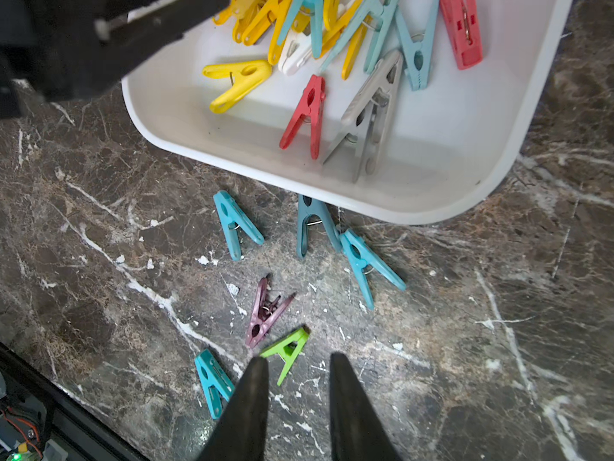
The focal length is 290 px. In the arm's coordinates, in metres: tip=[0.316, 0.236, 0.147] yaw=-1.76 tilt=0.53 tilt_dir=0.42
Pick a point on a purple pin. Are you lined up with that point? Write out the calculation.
Purple pin: at (264, 312)
Where the gripper would land: (353, 275)
Gap right in the picture ≈ -0.073 m
Gap up in the picture ≈ -0.036 m
Picture right, in the arm's axes = (cos(yaw), sin(yaw)) = (cos(-1.76), sin(-1.76)) = (-0.188, -0.982)
Picture up, in the arm's axes = (-sin(yaw), cos(yaw)) = (0.982, -0.188)
Move = gap right × picture right + gap up × picture up = -0.073 × (-0.188, -0.982) + (-0.036) × (0.982, -0.188) = (-0.022, 0.078) m
Goal = tip + move = (0.316, 0.236) + (-0.022, 0.078) = (0.294, 0.314) m
Distance to move = √((-0.022)² + 0.078²) = 0.081 m
Lined up (within 0.02 m)? 0.081 ≥ 0.02, so no
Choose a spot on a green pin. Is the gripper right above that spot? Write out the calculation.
Green pin: at (287, 347)
Where the gripper would land: (353, 275)
Gap right in the picture ≈ -0.054 m
Gap up in the picture ≈ -0.063 m
Picture right, in the arm's axes = (cos(yaw), sin(yaw)) = (cos(-1.76), sin(-1.76)) = (-0.188, -0.982)
Picture up, in the arm's axes = (-sin(yaw), cos(yaw)) = (0.982, -0.188)
Move = gap right × picture right + gap up × picture up = -0.054 × (-0.188, -0.982) + (-0.063) × (0.982, -0.188) = (-0.052, 0.065) m
Goal = tip + move = (0.316, 0.236) + (-0.052, 0.065) = (0.264, 0.301) m
Distance to move = √((-0.052)² + 0.065²) = 0.083 m
Lined up (within 0.02 m)? 0.083 ≥ 0.02, so no
